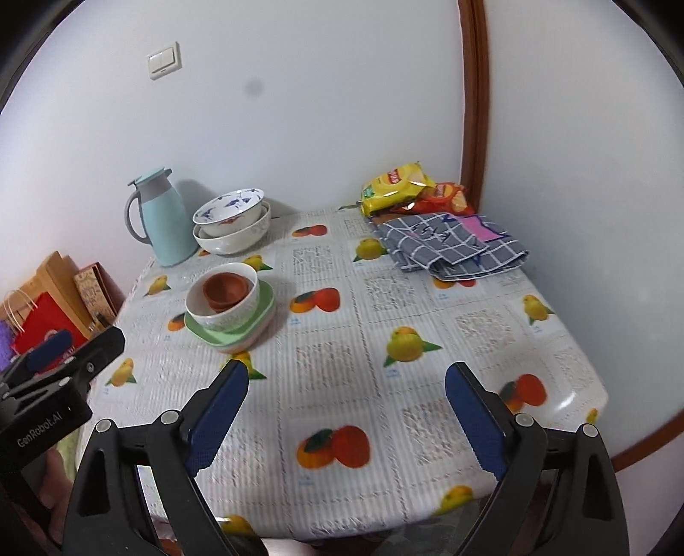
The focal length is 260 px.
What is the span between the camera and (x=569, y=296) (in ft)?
1.414

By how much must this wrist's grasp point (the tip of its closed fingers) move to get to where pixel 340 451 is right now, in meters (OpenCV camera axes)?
(-0.009, 0.140, 0.126)

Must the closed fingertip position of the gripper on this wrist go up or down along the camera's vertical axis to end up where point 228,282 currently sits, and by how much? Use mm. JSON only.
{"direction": "up", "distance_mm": 52}

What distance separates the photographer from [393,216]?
24.00 inches

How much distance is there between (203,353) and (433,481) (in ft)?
1.202

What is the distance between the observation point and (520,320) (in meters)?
0.355

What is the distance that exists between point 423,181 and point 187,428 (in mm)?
599

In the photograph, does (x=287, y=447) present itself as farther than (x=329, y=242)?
No

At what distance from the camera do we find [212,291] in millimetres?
373

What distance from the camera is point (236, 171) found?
58.8 centimetres

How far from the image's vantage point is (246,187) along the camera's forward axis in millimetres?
623

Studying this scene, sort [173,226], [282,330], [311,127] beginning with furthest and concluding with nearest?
[311,127] > [173,226] > [282,330]

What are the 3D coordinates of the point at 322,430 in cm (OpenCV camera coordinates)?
(-2.9, 15.9, 27.5)

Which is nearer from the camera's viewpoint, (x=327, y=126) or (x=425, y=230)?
(x=425, y=230)

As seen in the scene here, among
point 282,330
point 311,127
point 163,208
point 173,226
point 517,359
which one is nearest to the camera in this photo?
point 517,359

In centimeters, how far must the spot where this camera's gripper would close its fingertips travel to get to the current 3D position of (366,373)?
21.1

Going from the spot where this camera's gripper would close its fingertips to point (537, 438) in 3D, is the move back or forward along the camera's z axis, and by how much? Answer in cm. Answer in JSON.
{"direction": "back", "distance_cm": 7.1}

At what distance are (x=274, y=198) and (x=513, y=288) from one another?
1.992ft

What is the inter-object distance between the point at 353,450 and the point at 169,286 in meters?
0.502

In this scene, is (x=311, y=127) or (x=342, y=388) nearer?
(x=342, y=388)

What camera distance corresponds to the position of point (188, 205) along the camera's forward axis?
1.986ft

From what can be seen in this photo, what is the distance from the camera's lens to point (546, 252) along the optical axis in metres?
0.486

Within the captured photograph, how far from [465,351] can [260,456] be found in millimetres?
299

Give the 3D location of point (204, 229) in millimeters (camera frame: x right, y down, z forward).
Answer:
(-314, -139, 510)

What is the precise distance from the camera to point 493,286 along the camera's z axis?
1.390 ft

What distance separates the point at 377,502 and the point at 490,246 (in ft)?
1.562

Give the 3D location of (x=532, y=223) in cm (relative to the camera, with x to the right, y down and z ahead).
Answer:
(45.3, -16.7, 51.3)
